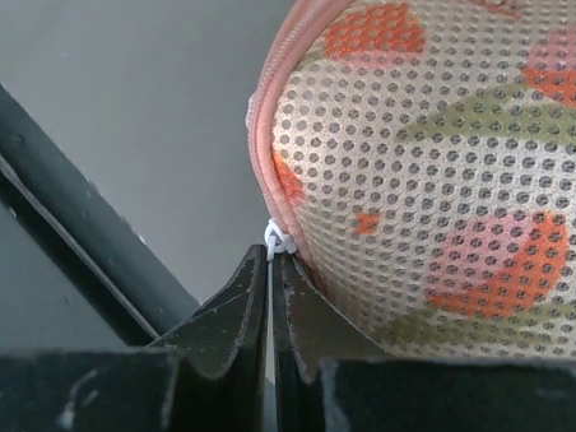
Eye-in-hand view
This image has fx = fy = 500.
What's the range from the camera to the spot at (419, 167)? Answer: 106 millimeters
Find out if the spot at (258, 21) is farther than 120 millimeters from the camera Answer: yes
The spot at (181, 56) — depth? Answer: 193 millimeters
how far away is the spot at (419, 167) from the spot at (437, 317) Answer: 33 millimeters
